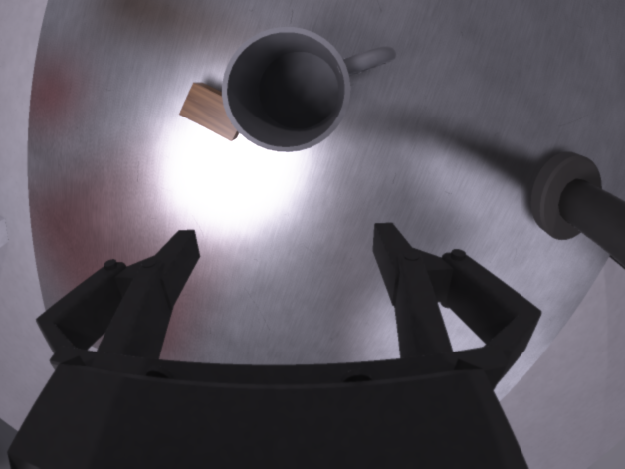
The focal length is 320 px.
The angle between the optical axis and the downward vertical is 25 degrees.
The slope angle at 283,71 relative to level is 0 degrees.
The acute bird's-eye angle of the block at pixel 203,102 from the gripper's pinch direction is 32 degrees.
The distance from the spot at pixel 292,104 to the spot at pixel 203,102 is 3 inches.
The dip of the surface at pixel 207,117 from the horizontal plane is 0 degrees.
